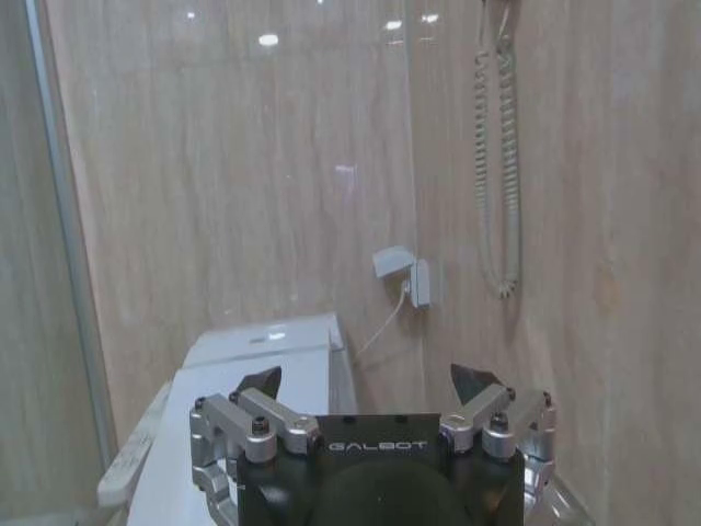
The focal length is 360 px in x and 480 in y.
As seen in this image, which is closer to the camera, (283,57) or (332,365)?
(332,365)

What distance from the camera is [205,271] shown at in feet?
3.760

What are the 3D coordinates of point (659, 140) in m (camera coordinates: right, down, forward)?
(0.246, -0.077, 0.286)

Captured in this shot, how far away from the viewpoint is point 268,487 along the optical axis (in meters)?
0.122

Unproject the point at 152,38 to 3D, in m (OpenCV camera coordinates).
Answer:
(-0.608, -0.517, 1.064)

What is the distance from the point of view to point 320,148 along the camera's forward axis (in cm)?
111.3

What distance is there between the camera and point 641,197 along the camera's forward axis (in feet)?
1.010

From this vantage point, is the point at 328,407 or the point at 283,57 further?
the point at 283,57

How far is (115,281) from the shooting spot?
1140 millimetres

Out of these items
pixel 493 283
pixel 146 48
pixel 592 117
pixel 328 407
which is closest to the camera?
pixel 592 117

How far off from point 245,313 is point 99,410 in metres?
0.549

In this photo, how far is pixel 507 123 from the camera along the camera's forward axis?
0.497 meters

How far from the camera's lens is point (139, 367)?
1178 millimetres

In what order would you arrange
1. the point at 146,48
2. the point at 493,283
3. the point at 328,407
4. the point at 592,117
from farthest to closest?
the point at 146,48, the point at 328,407, the point at 493,283, the point at 592,117

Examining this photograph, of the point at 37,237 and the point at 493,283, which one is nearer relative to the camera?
the point at 493,283

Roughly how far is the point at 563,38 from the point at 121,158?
3.891ft

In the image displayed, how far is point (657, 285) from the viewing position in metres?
0.299

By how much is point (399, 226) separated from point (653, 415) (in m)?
0.878

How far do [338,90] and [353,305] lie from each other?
1.676ft

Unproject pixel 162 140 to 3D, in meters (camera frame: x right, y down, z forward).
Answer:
(-0.591, -0.294, 1.090)

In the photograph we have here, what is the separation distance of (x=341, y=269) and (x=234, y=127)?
1.525ft

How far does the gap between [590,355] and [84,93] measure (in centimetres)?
136.4

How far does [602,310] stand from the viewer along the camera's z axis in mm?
362
